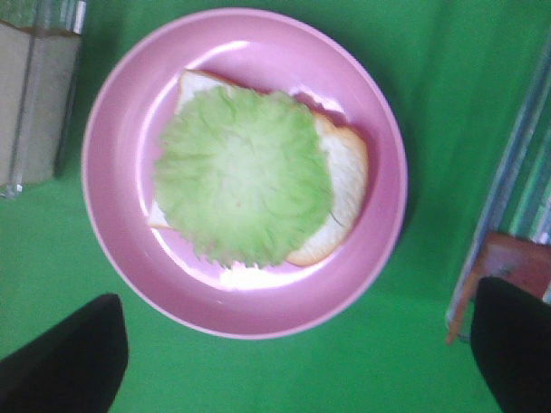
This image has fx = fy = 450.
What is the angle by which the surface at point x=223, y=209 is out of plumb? 89 deg
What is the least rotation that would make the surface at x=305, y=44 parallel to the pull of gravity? 27 deg
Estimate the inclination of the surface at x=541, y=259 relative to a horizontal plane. 9 deg
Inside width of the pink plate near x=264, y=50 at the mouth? 19.6cm
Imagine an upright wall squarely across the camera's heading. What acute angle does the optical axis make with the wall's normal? 72 deg
